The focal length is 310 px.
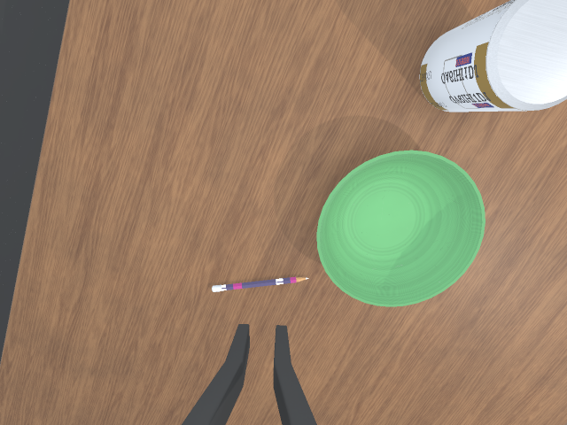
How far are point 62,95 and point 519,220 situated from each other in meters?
0.500

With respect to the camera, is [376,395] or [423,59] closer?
[423,59]

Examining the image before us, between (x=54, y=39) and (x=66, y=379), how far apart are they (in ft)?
1.618

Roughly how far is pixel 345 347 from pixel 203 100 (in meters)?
0.340

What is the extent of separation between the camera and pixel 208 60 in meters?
0.294

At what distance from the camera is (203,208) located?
1.112ft

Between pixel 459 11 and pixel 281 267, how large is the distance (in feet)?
1.015

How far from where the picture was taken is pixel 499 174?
32.9cm

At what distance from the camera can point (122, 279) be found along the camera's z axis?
36.5 centimetres

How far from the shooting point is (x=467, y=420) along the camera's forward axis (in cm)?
43.6

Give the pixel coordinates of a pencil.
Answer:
(257, 283)

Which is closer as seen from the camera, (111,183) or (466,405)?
(111,183)

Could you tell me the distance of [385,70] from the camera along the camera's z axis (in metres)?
0.297

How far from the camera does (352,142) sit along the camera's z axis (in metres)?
0.318

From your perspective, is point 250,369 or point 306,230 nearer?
point 306,230

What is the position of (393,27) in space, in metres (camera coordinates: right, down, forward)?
(0.103, -0.173, 0.286)

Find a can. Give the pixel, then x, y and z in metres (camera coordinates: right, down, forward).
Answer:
(500, 60), at (0.138, -0.097, 0.195)

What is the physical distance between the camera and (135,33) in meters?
0.287

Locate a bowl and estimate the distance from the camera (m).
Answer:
(400, 228), 0.343 m

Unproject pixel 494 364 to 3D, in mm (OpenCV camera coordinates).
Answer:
(279, 201, 406)
